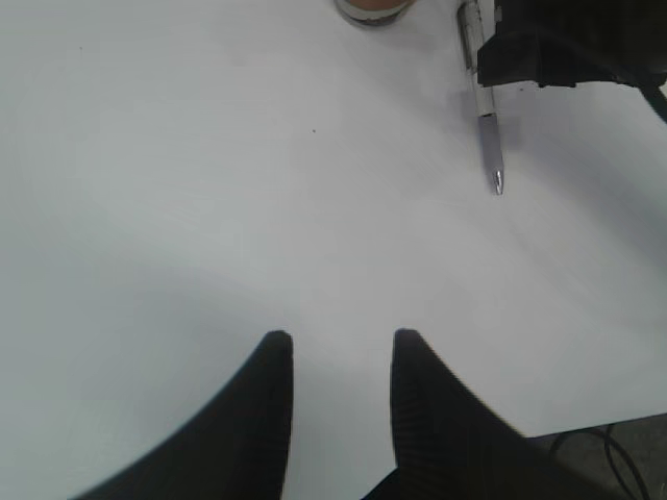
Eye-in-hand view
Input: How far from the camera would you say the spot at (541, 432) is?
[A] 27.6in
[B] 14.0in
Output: [B] 14.0in
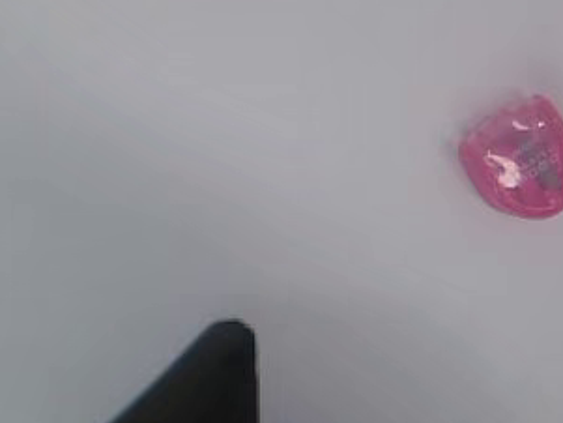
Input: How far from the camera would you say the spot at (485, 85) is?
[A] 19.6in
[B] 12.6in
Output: [B] 12.6in
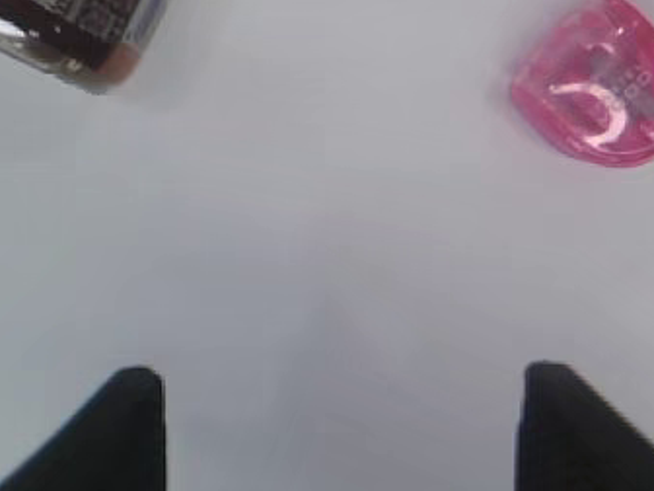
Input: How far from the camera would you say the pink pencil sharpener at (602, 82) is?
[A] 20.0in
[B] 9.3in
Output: [B] 9.3in
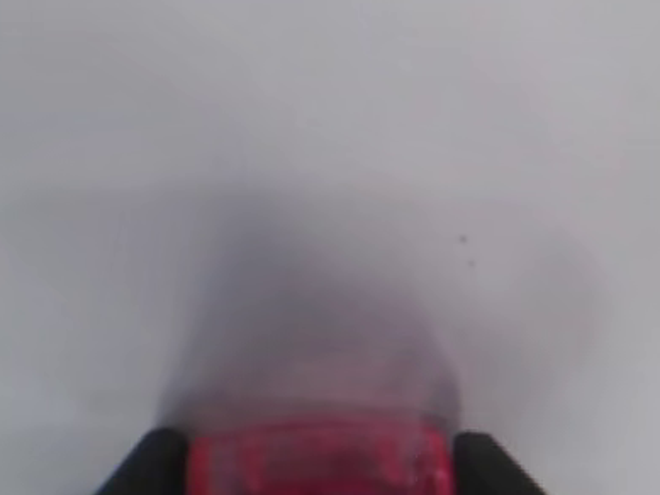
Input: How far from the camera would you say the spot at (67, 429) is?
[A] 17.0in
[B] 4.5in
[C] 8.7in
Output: [B] 4.5in
